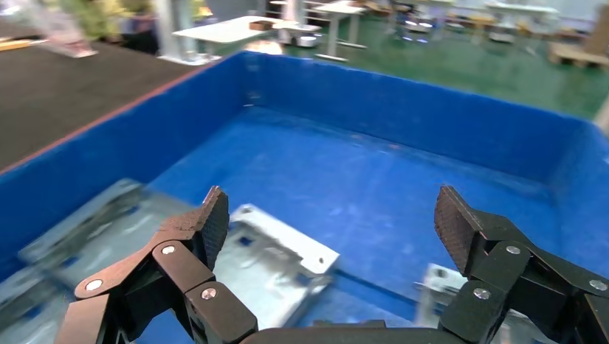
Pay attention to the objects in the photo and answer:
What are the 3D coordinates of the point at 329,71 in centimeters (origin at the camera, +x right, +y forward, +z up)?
(3.3, 42.6, 13.4)

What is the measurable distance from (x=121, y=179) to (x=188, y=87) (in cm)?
13.4

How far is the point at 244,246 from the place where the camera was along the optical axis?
0.300m

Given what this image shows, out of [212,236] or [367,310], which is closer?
[212,236]

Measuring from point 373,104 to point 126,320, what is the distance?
1.257 feet

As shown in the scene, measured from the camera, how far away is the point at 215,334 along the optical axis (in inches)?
2.75

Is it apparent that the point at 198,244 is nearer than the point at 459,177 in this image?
Yes

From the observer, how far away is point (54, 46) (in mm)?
1110

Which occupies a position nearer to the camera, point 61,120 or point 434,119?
point 434,119

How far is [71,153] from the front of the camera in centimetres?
28.2

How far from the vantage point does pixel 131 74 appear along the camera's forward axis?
3.177 ft

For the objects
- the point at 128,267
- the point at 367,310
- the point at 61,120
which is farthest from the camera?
the point at 61,120

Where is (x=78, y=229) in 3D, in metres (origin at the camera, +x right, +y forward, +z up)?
(-0.199, 0.284, -0.051)

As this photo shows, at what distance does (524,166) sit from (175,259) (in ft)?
1.357

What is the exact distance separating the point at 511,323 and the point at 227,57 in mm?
433

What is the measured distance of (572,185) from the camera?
32.6 centimetres

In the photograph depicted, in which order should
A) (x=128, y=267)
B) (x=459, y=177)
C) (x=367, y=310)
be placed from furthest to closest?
1. (x=459, y=177)
2. (x=367, y=310)
3. (x=128, y=267)

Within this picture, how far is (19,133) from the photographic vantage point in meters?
0.666

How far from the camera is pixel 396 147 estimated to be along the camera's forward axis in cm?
42.9

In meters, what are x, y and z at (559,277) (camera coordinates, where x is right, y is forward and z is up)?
(0.072, 0.088, -0.030)

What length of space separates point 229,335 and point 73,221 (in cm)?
28.9

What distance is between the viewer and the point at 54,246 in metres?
0.269

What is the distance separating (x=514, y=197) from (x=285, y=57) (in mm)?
339
